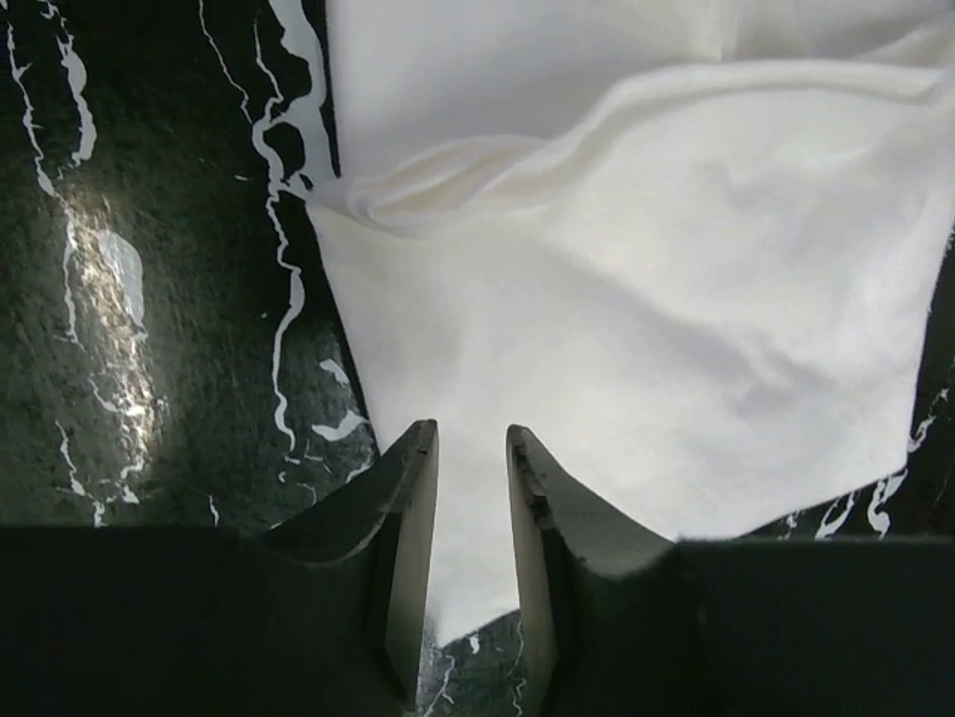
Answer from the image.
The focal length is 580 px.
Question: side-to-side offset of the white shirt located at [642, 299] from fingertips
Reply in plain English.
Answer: Should be 5.6 centimetres right.

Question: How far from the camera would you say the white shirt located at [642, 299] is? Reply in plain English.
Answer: Its depth is about 19.6 centimetres.

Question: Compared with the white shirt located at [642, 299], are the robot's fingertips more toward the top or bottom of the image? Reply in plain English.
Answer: The robot's fingertips are closer to the bottom edge than the white shirt located at [642, 299].

